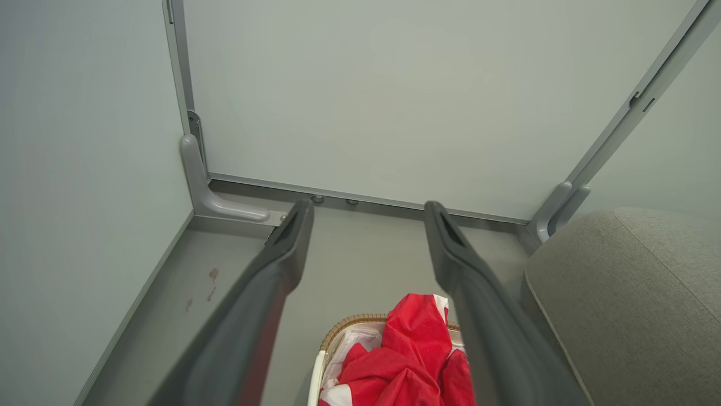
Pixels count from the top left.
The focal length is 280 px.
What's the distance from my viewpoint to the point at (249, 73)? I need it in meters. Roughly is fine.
About 0.54 m from the camera.
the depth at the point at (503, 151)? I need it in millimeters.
Estimated at 682 mm.
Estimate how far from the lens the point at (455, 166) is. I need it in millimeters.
Looks like 703 mm.
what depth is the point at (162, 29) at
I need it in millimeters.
Maybe 370 mm.
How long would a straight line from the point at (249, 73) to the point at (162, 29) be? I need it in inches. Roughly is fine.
Best guess: 7 in.
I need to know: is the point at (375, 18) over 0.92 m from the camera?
no
